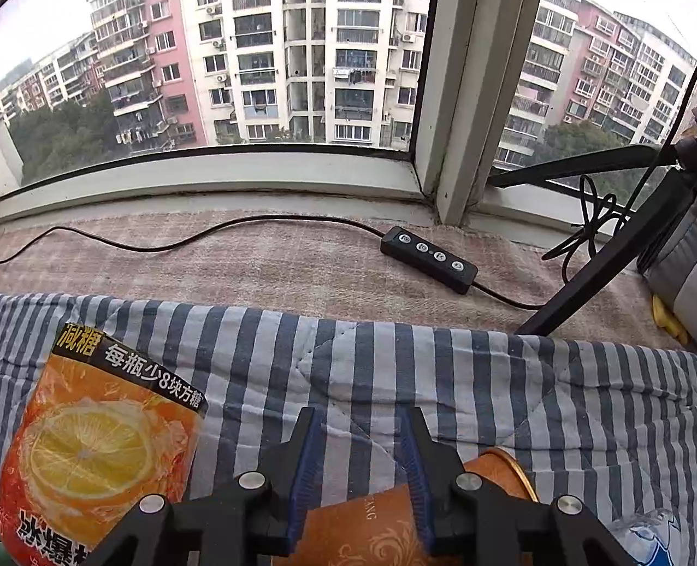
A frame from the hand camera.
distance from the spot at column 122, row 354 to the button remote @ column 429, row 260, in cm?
My estimate is 18.8 centimetres.
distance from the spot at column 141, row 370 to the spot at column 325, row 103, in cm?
My estimate is 24.8 centimetres.
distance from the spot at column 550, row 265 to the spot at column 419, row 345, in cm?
My estimate is 14.7 centimetres.
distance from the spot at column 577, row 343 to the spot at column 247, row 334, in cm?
My estimate is 19.8 centimetres.
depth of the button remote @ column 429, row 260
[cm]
I'd say 22.4 centimetres.
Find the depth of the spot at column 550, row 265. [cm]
Roughly 23.8 centimetres from the viewpoint.
